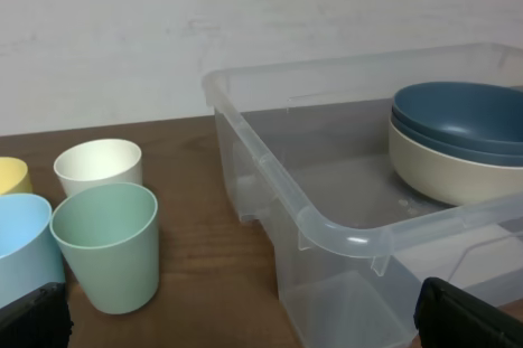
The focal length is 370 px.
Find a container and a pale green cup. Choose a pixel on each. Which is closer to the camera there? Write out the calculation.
Container: at (365, 237), depth ~ 16.3 cm
Pale green cup: at (104, 225), depth ~ 31.0 cm
Compare the depths: 16.3 < 31.0
Closer: container
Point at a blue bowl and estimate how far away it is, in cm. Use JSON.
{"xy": [487, 119], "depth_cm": 41.8}
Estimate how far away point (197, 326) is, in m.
0.279
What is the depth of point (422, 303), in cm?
8.2
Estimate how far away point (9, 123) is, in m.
0.573
